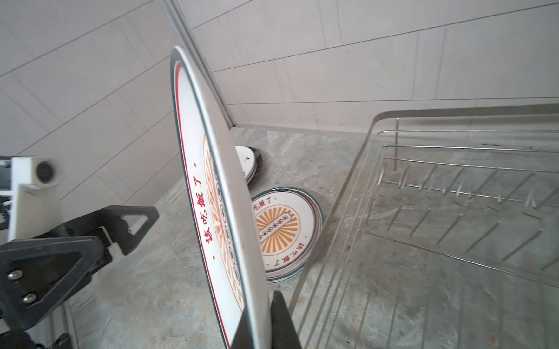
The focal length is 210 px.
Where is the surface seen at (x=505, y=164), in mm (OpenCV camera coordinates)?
(374, -16, 397)

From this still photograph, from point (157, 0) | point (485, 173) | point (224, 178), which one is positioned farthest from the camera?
point (157, 0)

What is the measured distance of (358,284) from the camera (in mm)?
329

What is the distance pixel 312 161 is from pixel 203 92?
0.496m

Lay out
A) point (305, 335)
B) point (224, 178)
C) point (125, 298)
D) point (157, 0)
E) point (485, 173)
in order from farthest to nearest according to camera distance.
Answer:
point (157, 0) → point (125, 298) → point (485, 173) → point (305, 335) → point (224, 178)

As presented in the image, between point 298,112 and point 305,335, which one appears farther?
point 298,112

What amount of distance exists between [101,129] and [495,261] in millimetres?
874

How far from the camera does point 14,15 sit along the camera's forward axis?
0.435 metres

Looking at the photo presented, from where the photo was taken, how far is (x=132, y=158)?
65.0 centimetres

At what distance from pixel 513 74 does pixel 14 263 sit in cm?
65.3

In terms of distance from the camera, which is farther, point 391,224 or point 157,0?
point 157,0

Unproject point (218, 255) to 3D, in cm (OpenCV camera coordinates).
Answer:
(-5.3, 6.4, 17.5)

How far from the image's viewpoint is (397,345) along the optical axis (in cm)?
27.0

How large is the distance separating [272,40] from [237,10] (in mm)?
118

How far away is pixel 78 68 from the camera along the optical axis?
1.719 ft

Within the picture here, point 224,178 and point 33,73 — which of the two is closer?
point 224,178

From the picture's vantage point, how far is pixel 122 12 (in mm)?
579

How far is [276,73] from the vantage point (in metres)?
0.625

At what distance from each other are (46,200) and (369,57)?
0.568 m

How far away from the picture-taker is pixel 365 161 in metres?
0.491

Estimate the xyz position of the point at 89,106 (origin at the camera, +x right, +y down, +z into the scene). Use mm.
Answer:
(-529, -178, 551)

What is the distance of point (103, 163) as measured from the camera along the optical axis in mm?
592

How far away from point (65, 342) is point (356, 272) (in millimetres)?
609
